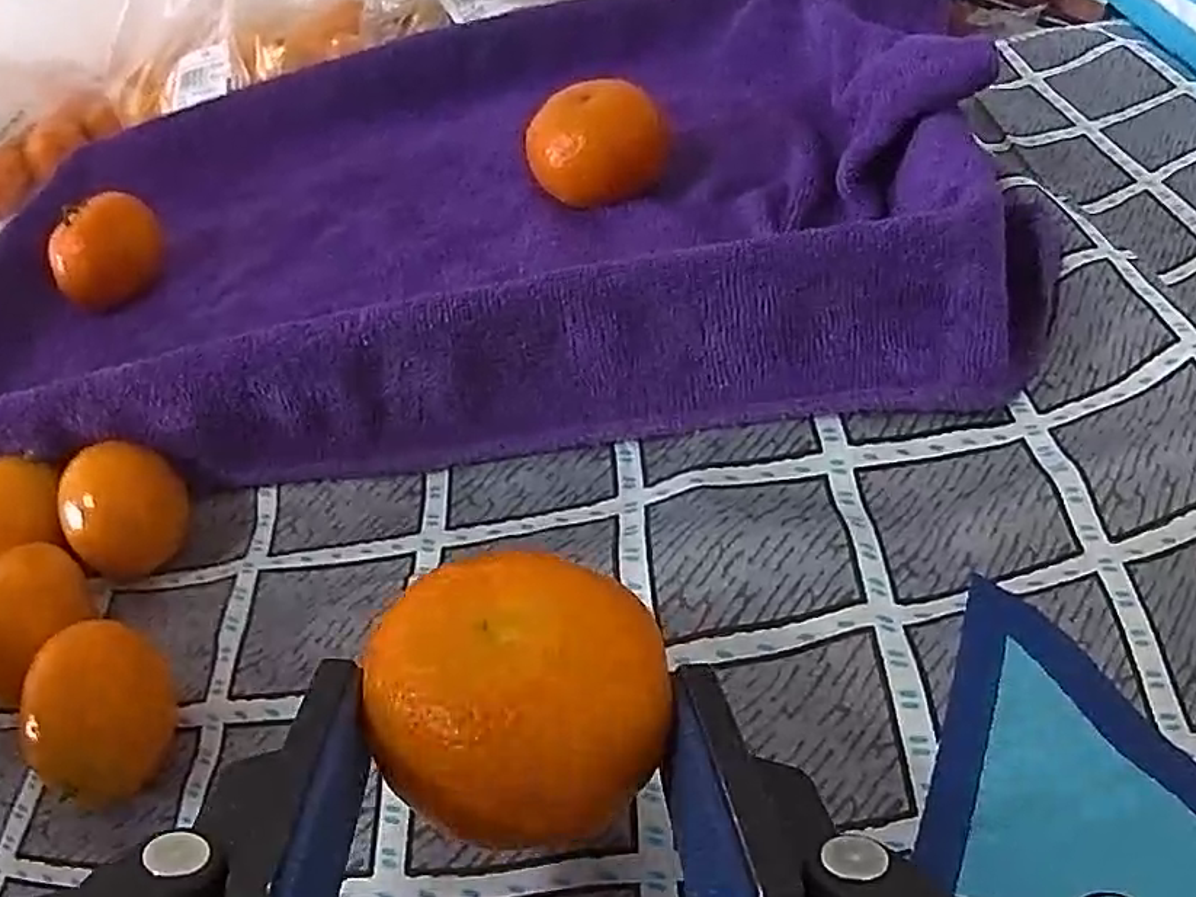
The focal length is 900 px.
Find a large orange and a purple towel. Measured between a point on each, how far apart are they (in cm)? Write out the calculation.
Large orange: at (518, 705), depth ≈ 9.9 cm
Purple towel: at (817, 201), depth ≈ 21.9 cm
Gap in the image plane ≈ 12.4 cm
Depth gap = 21.9 - 9.9 = 12.0 cm
Straight-line distance = sqrt(gap in the image plane^2 + depth gap^2) = sqrt(12.4^2 + 12.0^2) = 17.3 cm
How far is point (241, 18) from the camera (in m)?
0.395
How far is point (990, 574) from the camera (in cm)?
13.8
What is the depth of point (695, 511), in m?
0.167
